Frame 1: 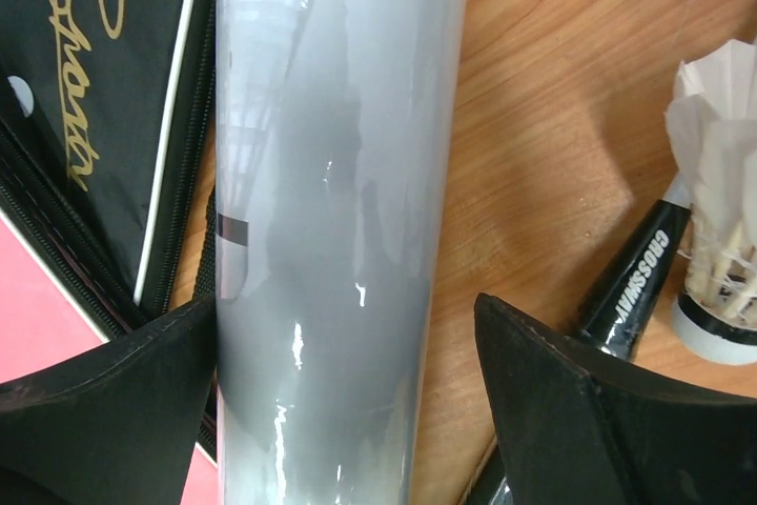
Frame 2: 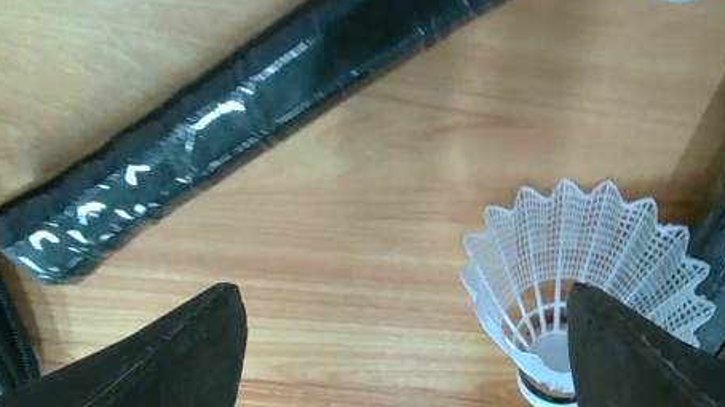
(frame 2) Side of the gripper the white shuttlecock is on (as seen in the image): right
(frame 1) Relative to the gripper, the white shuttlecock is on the right.
